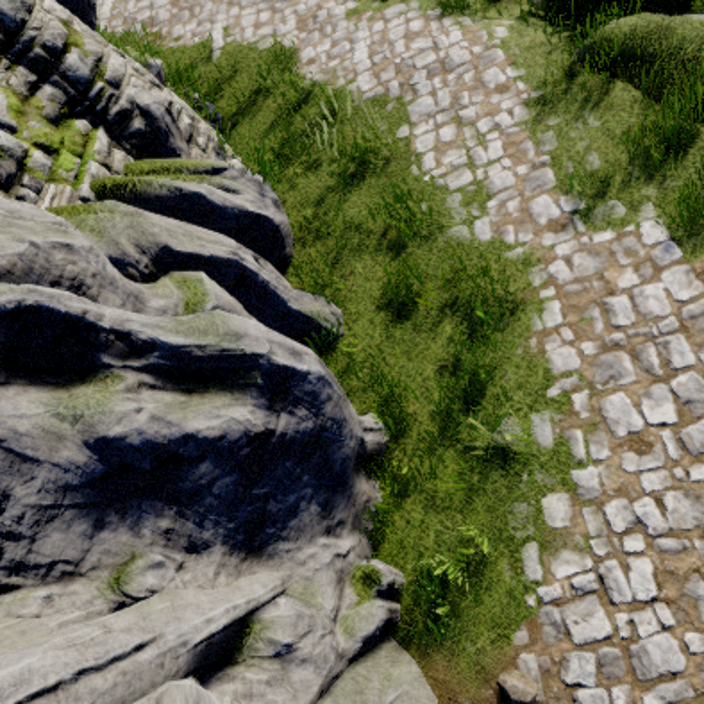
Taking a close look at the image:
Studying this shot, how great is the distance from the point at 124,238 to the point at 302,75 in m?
5.67

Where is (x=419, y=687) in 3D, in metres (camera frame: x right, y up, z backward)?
(0.56, -2.82, -4.48)

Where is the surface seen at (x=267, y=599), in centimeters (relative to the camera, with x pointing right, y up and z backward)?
(-62, -185, -414)

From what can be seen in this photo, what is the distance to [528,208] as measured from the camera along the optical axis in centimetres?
688

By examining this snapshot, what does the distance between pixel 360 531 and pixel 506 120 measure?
19.1 feet

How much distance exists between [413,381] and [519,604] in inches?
100

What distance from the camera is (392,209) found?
7.67 meters

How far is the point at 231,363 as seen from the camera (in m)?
4.21

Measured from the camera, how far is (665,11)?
8311mm

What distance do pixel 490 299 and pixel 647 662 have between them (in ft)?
12.7

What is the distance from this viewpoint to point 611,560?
460cm

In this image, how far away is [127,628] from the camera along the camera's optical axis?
11.0ft

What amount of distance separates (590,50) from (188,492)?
23.2 ft

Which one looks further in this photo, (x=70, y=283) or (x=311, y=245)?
(x=311, y=245)

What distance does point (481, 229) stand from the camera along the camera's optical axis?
7.01 meters

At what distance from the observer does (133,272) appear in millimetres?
6007

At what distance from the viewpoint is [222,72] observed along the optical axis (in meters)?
11.8

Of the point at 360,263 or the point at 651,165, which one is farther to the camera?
the point at 360,263

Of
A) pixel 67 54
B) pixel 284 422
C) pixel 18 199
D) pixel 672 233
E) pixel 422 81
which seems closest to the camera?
pixel 284 422

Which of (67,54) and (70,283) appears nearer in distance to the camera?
(70,283)

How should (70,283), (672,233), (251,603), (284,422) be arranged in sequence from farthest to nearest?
1. (672,233)
2. (70,283)
3. (284,422)
4. (251,603)

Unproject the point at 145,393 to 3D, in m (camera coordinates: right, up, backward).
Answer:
(-1.35, -0.30, -3.93)

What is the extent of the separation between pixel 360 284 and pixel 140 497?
421 centimetres
